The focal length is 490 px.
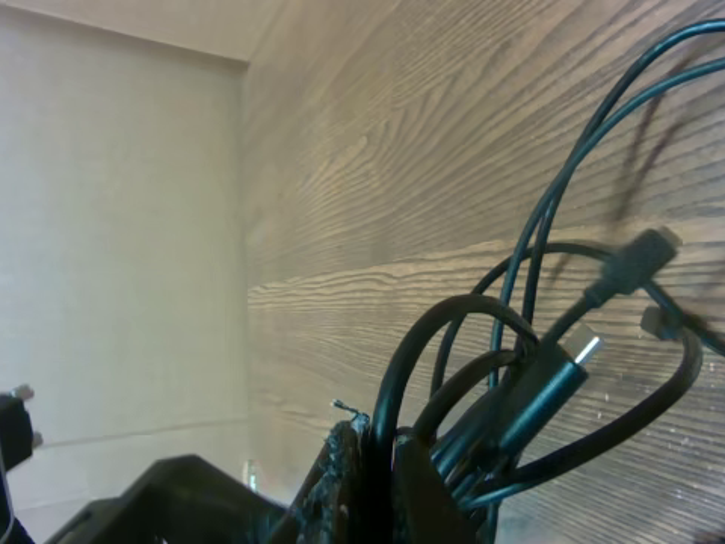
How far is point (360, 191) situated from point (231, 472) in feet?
1.939

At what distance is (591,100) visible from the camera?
23.6cm

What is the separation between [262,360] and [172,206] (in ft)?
0.968

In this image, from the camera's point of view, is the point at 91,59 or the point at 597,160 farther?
the point at 91,59

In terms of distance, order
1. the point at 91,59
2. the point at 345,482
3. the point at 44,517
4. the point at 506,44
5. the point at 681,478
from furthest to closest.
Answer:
the point at 91,59 > the point at 44,517 > the point at 506,44 > the point at 681,478 > the point at 345,482

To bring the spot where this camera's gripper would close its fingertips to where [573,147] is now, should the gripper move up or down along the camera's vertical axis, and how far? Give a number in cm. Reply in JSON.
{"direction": "up", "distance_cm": 9.8}

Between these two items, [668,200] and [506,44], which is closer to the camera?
[668,200]

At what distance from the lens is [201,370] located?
2.704 ft

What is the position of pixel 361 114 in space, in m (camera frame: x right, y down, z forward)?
(0.000, -0.148, 0.460)

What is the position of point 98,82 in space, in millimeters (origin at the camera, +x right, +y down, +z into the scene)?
(-412, -298, 786)

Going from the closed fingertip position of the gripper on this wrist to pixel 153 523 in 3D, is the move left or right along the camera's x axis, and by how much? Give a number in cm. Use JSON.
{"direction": "left", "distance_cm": 7.9}

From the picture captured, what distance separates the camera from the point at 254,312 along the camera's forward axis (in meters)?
0.822

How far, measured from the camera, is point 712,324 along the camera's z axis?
0.188 metres

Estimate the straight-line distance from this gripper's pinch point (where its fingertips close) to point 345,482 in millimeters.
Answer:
28

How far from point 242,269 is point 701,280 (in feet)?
2.494

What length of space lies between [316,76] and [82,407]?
586mm

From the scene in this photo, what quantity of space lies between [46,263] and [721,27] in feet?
2.707

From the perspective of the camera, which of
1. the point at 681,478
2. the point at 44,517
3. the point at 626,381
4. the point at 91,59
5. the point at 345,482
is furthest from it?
the point at 91,59

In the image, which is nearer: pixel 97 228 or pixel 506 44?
pixel 506 44

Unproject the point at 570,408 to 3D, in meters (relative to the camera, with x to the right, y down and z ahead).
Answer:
(0.109, 0.072, 0.251)

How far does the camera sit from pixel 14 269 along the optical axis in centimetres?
72.1

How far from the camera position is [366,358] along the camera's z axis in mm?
459

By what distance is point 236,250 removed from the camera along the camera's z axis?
2.847 feet

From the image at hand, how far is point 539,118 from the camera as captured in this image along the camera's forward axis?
26.6cm

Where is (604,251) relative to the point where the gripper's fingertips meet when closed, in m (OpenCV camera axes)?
(0.112, -0.044, 0.136)

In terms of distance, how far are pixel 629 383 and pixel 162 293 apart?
73.7cm

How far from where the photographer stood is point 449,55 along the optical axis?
13.32 inches
